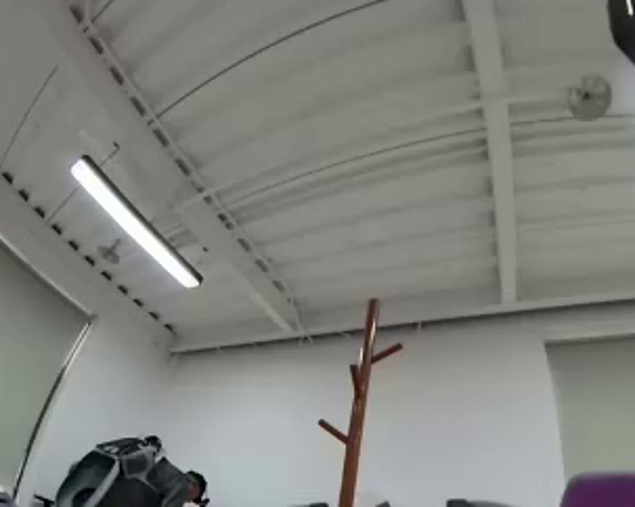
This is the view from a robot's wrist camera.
how far the point at x=415, y=112 from the point at x=369, y=346
Use m. Round it. 1.3
With the point at x=543, y=413 as zero, what's the depth of the point at x=472, y=281 in m? Round it. 0.8
Give me the range from the camera to the point at x=369, y=346. Use m. Round it. 0.8
Can you tell how far the point at x=501, y=359 is from the camera in m? Round it. 1.8
Between the point at x=415, y=112 and the point at x=397, y=177, which is at greater depth? point at x=397, y=177
Estimate the distance that separates the point at x=472, y=281 and the point at x=499, y=438. Use m. Round it. 1.2
